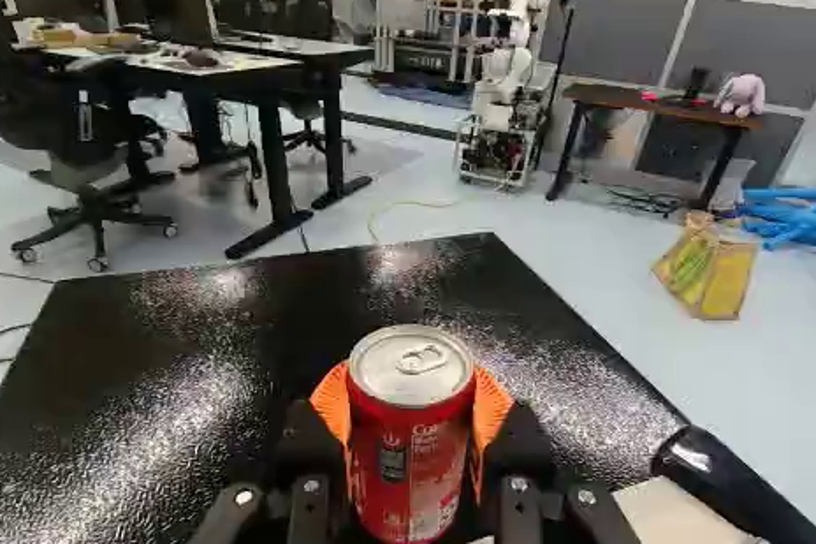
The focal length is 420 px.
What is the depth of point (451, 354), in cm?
18.8
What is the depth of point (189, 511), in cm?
23.6
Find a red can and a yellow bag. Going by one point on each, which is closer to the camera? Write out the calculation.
Red can: pixel (408, 372), depth ~ 17.7 cm
Yellow bag: pixel (706, 270), depth ~ 180.1 cm
Depths: 17.7 < 180.1
Closer: red can
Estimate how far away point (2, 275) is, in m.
1.710
